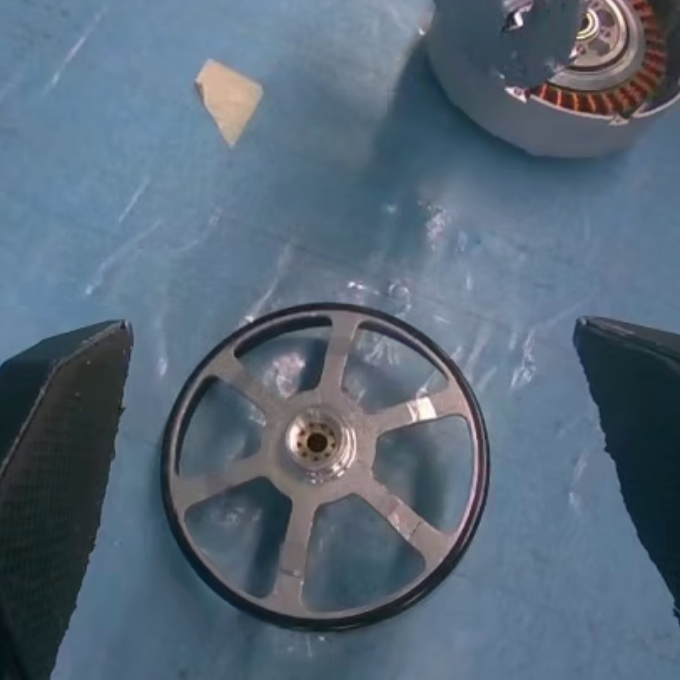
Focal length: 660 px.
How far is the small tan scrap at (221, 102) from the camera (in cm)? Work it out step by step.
True size: about 2.3 cm
Opposite edges: (196, 88), (251, 118)
Size in the image = sqrt((251 - 196)^2 + (118 - 88)^2) = 63 px
Distance from the camera = focal length * true size / size in the image = 660 * 2.3 / 63 = 24.1 cm
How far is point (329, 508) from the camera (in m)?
0.190
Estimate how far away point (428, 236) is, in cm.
22.5
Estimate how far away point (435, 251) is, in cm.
22.3
